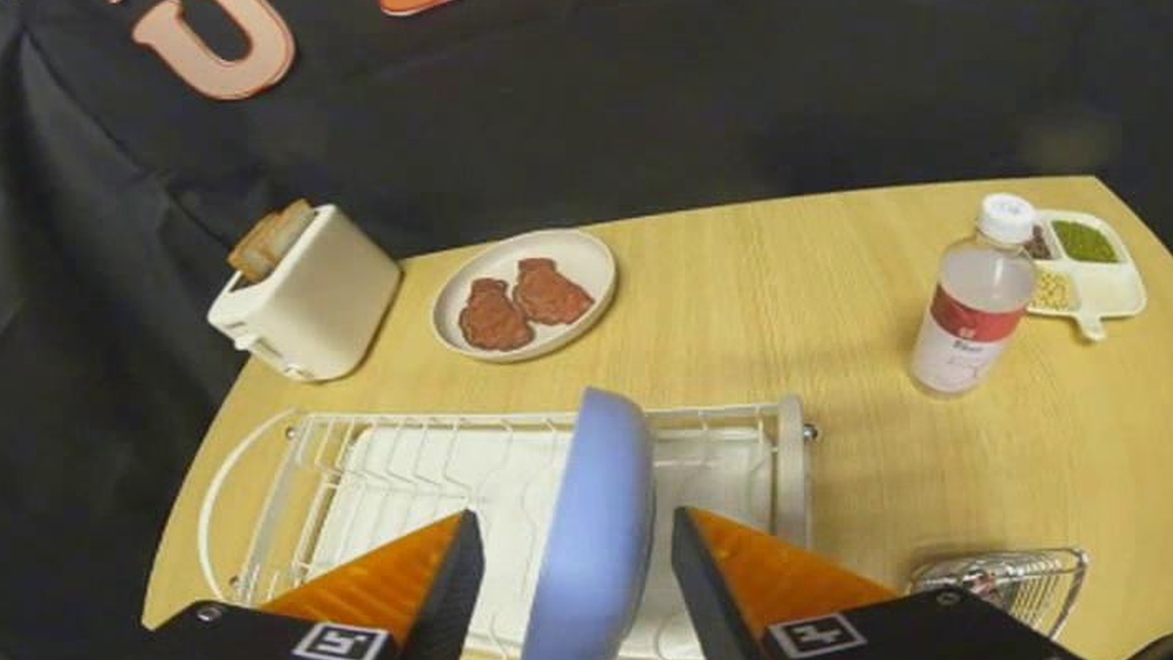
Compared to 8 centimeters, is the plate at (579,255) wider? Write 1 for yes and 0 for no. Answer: 1
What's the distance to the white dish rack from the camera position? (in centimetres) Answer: 44.9 centimeters
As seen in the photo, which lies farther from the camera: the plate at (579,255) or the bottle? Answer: the plate
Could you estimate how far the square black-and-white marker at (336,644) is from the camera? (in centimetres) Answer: 7.1 centimeters
